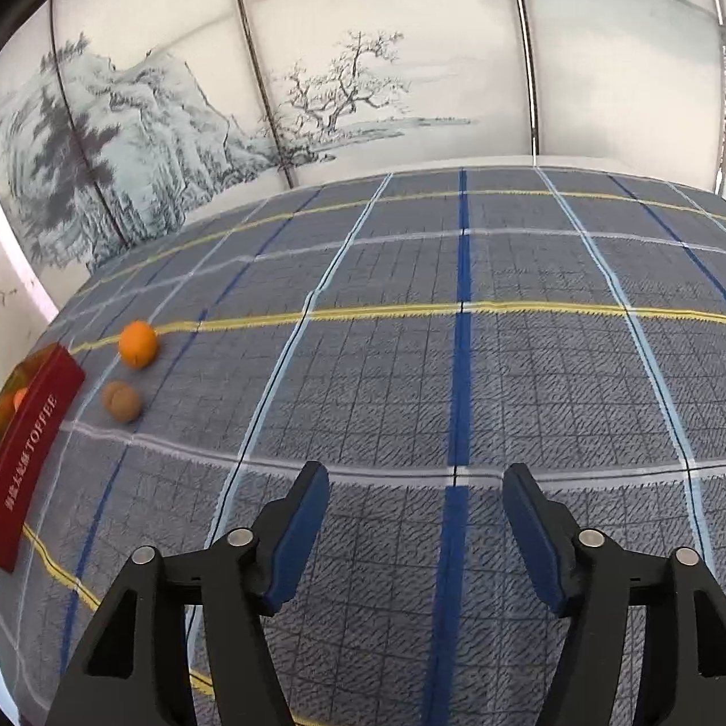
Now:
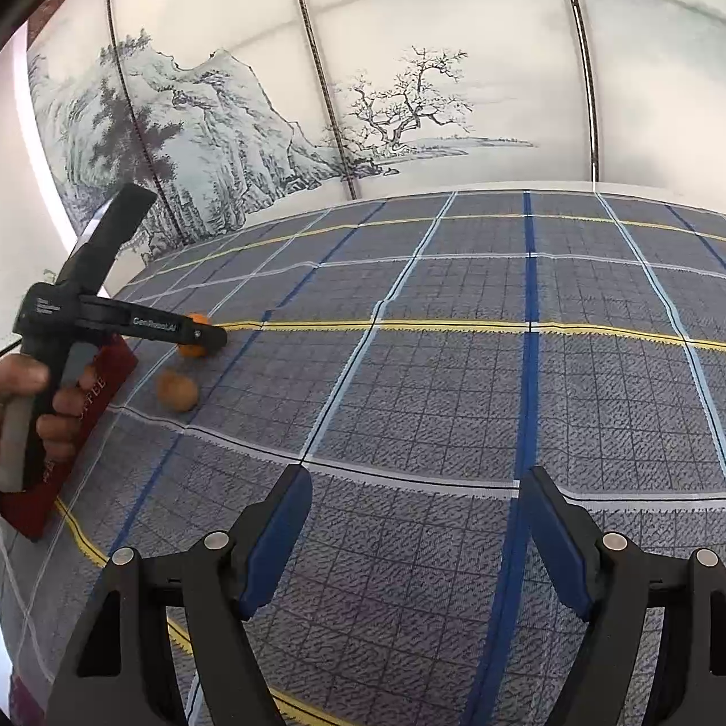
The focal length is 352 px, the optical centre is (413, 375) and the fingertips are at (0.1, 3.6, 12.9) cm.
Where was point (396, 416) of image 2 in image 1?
[328, 408]
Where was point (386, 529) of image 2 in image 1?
[324, 525]
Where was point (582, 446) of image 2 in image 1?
[519, 425]
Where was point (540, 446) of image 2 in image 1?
[474, 428]
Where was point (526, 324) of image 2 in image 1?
[458, 305]
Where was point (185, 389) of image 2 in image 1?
[130, 398]
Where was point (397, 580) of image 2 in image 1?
[338, 577]
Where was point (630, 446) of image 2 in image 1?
[571, 421]
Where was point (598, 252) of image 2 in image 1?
[535, 225]
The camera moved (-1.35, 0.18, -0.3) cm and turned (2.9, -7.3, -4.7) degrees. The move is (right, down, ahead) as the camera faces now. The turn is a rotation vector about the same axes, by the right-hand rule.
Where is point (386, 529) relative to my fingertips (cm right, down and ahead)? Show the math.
In image 1: (324, 525)
Lens distortion: too large to triangulate
Depth: about 13.2 cm
Right of the camera: about -1.1 cm
Down from the camera: about 6.2 cm
Offset = (right, down, depth) - fingertips = (-1.1, 6.2, 13.2) - (0.1, 3.6, 12.9) = (-1.2, 2.6, 0.3) cm
Between the fingers? no
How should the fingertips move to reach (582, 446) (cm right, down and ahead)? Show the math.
In image 1: (519, 425)
Lens distortion: too large to triangulate
Depth: about 14.1 cm
Right of the camera: about 7.5 cm
Down from the camera: about 3.1 cm
Offset = (right, down, depth) - fingertips = (7.5, 3.1, 14.1) - (0.1, 3.6, 12.9) = (7.4, -0.5, 1.2) cm
Between the fingers? no
